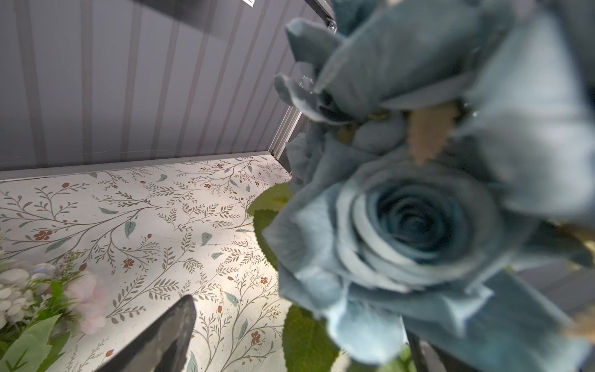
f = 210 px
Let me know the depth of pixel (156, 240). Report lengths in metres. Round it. ~0.35 m
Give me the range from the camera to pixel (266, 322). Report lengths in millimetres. ~341 mm
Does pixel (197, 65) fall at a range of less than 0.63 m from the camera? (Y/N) Y
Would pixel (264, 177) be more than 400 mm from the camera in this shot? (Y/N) Y
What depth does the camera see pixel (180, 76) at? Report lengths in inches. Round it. ~16 in
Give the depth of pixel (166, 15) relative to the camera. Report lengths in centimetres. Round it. ~34 cm
